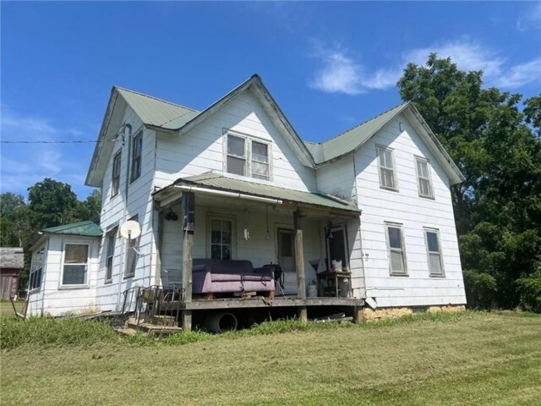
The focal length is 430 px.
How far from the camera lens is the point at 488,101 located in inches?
1025

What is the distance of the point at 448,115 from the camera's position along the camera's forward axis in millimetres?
25922

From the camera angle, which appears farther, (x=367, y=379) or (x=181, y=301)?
(x=181, y=301)

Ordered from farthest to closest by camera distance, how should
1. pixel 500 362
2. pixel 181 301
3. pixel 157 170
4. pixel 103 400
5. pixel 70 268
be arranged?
1. pixel 70 268
2. pixel 157 170
3. pixel 181 301
4. pixel 500 362
5. pixel 103 400

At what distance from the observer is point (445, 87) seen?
28.4m

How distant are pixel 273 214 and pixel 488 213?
14.1 meters

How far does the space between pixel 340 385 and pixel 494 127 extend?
70.4 feet

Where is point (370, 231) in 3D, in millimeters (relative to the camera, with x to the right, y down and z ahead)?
(3218, 908, 13820)

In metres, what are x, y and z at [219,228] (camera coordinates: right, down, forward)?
(-1.48, 0.75, 12.55)

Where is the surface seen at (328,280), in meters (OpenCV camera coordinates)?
(1.88, 2.51, 13.82)

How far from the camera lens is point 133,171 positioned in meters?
13.1

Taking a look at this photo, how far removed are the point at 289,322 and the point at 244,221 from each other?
12.2 feet

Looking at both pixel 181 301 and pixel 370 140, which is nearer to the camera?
pixel 181 301

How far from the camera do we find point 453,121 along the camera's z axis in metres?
26.3

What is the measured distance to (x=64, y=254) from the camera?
13.9 metres

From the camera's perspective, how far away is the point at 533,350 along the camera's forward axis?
8.13m

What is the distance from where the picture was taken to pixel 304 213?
41.1ft

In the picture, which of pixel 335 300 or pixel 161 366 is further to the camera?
pixel 335 300

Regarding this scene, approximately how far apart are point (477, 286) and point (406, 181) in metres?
8.02

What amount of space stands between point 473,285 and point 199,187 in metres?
16.0

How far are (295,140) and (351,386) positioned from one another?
33.2ft

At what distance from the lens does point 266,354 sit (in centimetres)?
741

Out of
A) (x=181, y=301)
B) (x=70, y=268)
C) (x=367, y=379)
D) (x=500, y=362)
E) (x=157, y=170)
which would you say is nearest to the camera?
(x=367, y=379)
